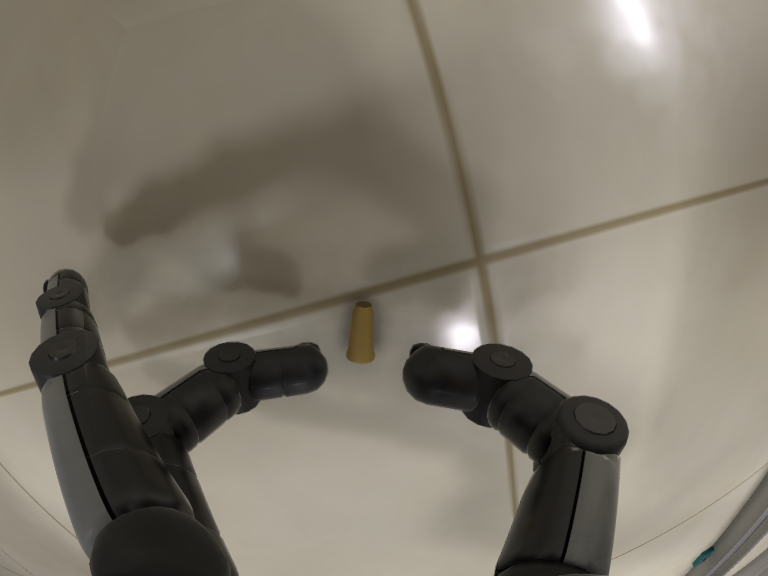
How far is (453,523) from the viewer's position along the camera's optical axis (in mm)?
214

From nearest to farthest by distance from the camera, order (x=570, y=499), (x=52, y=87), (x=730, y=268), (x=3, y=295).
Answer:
(x=570, y=499)
(x=52, y=87)
(x=3, y=295)
(x=730, y=268)

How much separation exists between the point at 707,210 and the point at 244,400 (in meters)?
0.209

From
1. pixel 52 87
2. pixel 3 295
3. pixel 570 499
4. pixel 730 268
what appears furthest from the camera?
pixel 730 268

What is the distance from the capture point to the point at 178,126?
109mm

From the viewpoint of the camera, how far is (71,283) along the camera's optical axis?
0.087m

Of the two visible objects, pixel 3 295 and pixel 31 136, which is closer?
pixel 31 136

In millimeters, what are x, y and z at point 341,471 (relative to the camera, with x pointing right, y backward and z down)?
(-22, -182, 95)

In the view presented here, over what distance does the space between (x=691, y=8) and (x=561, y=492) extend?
18.9 centimetres

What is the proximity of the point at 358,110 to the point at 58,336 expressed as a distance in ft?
0.345

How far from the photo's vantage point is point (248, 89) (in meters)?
0.107

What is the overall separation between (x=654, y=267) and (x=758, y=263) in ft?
0.324

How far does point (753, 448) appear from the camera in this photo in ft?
0.822

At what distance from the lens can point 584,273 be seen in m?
0.143

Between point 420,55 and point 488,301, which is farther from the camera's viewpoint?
point 488,301

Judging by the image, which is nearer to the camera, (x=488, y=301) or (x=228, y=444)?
(x=488, y=301)

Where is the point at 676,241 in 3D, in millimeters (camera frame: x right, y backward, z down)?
(134, -140, -21)

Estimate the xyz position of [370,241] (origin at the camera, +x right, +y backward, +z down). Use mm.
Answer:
(-5, -132, -16)

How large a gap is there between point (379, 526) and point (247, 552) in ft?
0.354

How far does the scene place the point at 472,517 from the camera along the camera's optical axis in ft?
0.698

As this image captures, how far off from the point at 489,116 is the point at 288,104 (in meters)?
0.066

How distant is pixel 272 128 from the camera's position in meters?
0.113

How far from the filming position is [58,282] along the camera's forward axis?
0.087 m
